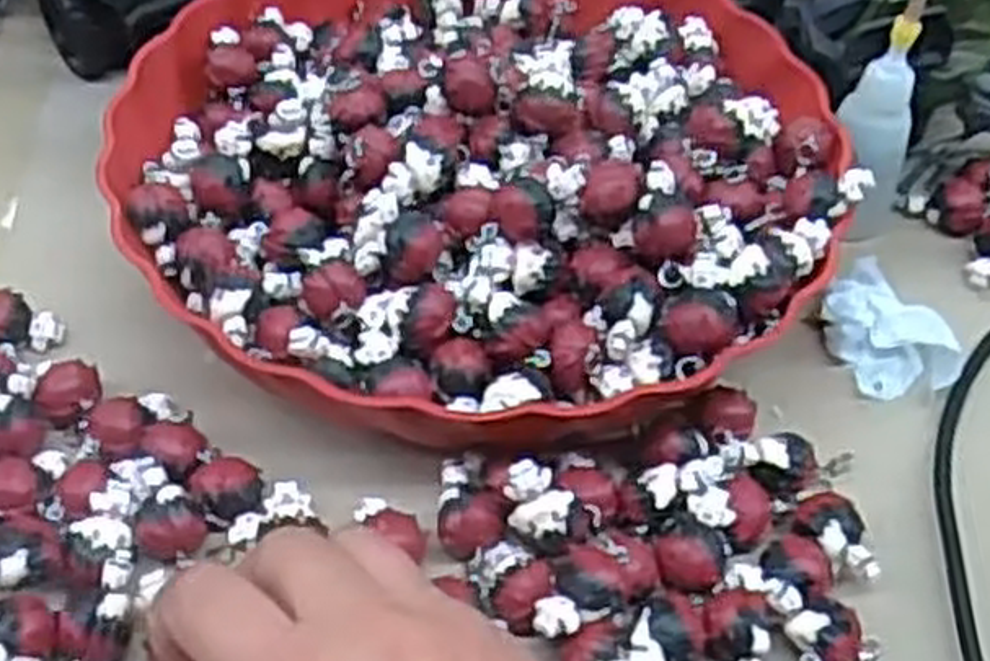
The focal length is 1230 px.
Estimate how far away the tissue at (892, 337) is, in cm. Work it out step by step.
Edge pixels: (831, 283), (951, 385)
Physical size: about 5.2 cm
Size in pixels = sqrt((951 - 831)^2 + (385 - 283)^2) = 157 px
Distance = focal length * physical size / size in pixels = 1230 * 5.2 / 157 = 40.7 cm
